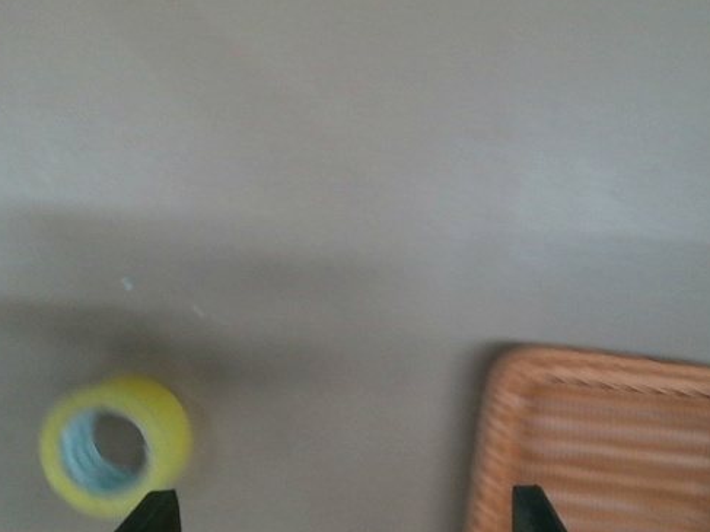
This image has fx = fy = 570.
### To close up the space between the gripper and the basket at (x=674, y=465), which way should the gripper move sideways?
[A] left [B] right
B

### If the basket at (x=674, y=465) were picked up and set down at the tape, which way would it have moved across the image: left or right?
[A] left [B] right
A

